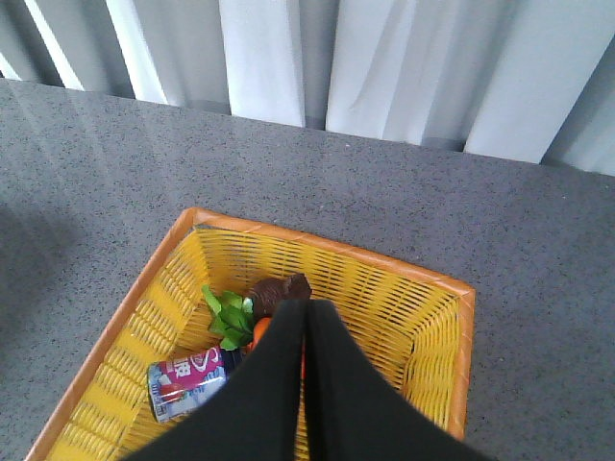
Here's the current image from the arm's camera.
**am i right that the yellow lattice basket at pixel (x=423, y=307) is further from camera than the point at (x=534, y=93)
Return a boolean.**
False

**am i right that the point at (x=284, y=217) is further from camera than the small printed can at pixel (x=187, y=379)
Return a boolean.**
True

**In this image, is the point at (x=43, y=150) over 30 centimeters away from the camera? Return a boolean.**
True

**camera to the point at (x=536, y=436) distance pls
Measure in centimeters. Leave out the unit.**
41.9

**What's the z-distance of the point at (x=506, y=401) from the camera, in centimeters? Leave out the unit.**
43.5

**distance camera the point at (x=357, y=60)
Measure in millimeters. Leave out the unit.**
528

